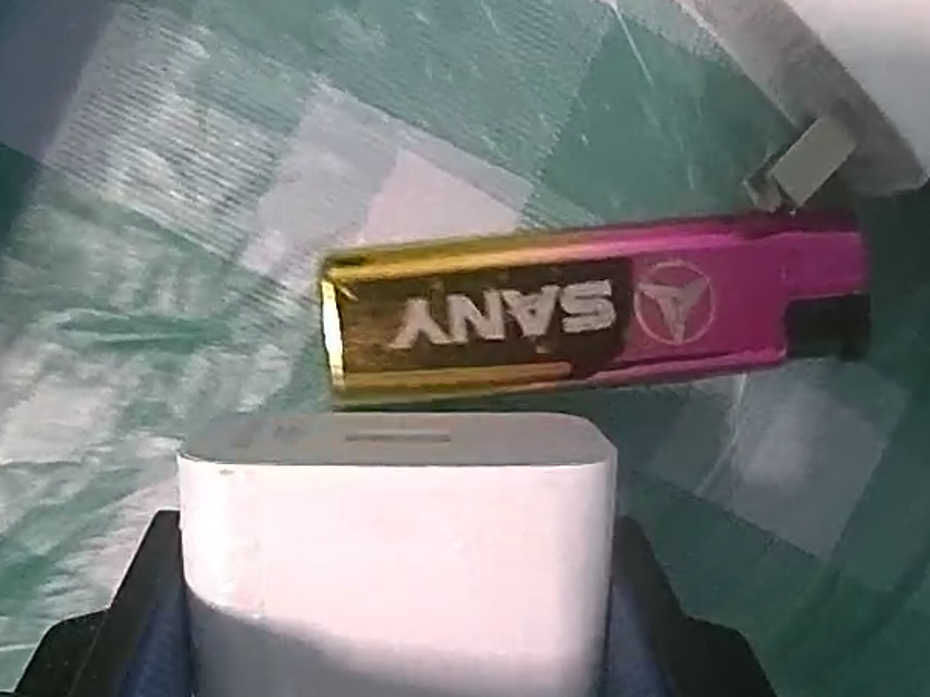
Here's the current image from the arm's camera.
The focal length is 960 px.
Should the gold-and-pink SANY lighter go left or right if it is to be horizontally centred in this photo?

Left.

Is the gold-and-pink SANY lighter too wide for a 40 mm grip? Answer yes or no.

No.

